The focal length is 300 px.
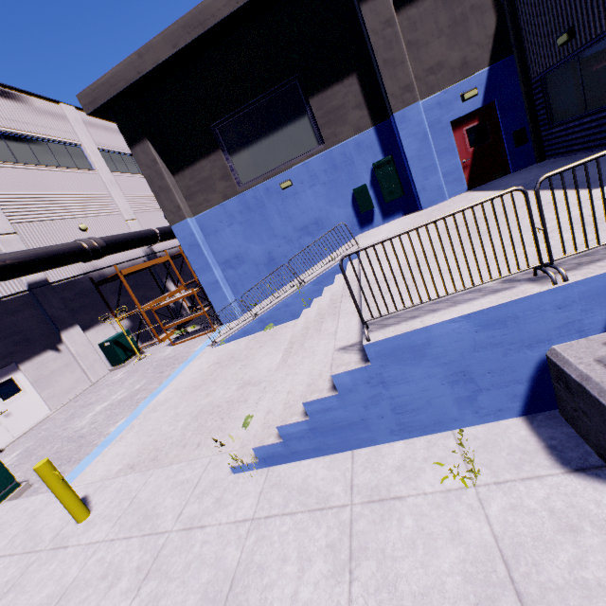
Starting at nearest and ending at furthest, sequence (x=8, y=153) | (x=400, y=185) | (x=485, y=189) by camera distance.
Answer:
(x=485, y=189), (x=400, y=185), (x=8, y=153)

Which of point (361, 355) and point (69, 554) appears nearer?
point (361, 355)

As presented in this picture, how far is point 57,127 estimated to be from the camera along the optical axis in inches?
699

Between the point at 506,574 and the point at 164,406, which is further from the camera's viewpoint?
the point at 164,406

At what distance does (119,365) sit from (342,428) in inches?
601

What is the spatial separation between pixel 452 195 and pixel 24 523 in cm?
1467

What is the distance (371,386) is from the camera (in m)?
3.60

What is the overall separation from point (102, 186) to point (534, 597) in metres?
24.5

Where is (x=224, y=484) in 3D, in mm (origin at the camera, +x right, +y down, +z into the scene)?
(-1124, 2609, 4359)

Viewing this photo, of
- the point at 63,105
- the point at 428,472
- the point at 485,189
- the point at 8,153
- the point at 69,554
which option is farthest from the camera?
the point at 63,105

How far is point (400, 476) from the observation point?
3338 mm

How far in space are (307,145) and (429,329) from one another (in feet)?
36.1

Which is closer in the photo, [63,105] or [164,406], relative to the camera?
[164,406]

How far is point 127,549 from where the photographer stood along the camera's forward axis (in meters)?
3.99

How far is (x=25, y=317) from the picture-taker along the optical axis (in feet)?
42.7

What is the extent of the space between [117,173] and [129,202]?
82.1 inches

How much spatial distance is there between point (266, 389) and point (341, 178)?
30.4 feet

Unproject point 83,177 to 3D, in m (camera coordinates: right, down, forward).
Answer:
(-13.25, -7.58, 18.31)

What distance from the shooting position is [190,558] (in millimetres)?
3479

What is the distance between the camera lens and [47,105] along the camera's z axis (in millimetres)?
17656

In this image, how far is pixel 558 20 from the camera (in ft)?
26.0

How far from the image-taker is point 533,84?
9.69 meters

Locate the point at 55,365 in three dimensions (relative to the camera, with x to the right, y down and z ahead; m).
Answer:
(-11.01, 2.76, 13.48)
